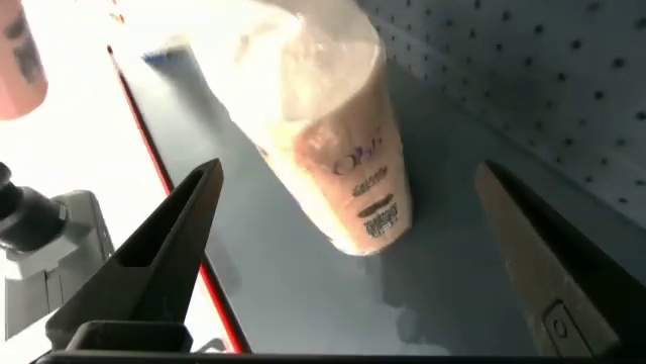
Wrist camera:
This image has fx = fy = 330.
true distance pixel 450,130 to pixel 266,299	23 cm
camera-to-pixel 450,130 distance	31 cm
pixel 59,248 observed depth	47 cm
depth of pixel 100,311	7 cm
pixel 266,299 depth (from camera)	28 cm
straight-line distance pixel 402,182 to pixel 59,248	50 cm
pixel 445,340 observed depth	23 cm
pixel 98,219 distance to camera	50 cm
